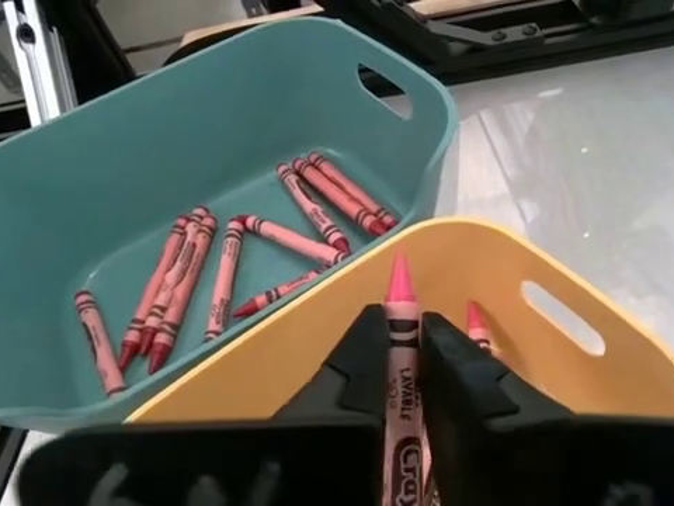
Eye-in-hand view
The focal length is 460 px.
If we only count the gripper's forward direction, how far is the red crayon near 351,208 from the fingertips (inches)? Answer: Around 5.3 inches forward.
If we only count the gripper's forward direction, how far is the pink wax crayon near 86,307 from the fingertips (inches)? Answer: Around 4.2 inches forward.
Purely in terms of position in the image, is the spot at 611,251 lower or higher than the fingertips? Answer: In the image, the spot at 611,251 appears higher than the fingertips.
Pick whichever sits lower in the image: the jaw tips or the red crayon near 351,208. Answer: The jaw tips are lower in the image.
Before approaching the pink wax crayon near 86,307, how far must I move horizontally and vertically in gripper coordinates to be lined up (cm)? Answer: Go 14.8 centimetres left and 4.9 centimetres down.
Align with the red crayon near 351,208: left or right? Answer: Should be left.
